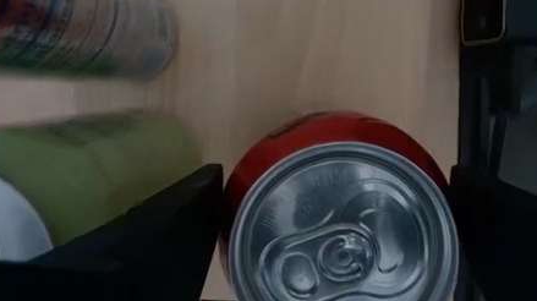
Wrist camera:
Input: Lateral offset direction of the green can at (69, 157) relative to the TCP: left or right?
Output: left
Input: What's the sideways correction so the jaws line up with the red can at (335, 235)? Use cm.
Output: 0.2 cm to the left
